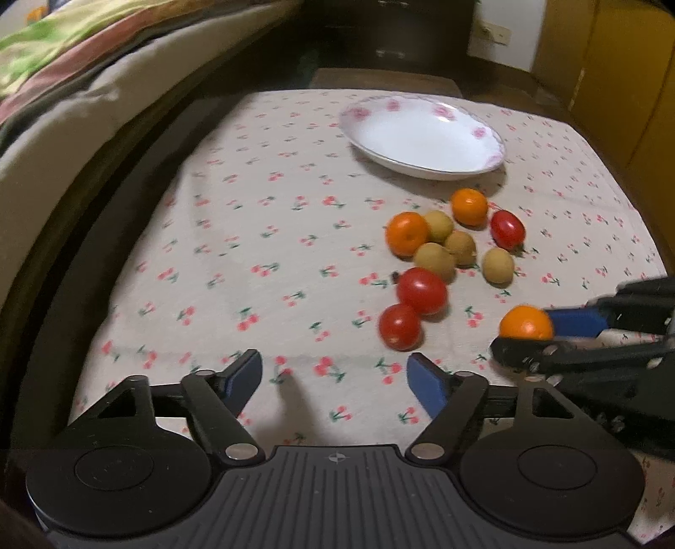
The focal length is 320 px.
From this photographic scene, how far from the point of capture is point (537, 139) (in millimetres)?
363

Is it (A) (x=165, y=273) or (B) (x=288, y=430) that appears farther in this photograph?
(A) (x=165, y=273)

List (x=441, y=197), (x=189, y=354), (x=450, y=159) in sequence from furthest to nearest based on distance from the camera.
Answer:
(x=450, y=159) > (x=441, y=197) > (x=189, y=354)

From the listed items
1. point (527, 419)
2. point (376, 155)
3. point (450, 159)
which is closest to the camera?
point (527, 419)

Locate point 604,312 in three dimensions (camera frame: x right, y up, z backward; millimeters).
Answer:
(149, -15, -128)

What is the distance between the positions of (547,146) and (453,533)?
496 millimetres

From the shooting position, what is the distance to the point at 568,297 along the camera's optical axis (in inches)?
8.60

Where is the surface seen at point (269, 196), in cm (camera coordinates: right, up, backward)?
(-6.1, 8.2, -27.9)

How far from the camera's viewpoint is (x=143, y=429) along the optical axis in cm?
6.1

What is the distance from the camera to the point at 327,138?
1.113ft

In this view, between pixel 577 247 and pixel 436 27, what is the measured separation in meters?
0.977

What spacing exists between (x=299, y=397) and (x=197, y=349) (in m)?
0.075

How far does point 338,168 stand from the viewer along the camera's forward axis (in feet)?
0.994

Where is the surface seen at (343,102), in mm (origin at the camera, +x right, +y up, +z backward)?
(10, 265, -404)

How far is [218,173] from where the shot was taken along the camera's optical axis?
298 mm

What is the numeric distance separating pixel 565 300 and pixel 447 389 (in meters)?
0.197

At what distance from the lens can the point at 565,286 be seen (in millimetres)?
225

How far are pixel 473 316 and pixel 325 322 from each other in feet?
0.350

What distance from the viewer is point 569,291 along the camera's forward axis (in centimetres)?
22.2

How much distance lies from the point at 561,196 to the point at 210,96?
46.1 centimetres

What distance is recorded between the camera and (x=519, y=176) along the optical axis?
308 mm

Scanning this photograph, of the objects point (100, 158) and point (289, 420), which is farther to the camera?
point (100, 158)

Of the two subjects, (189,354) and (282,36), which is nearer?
(189,354)
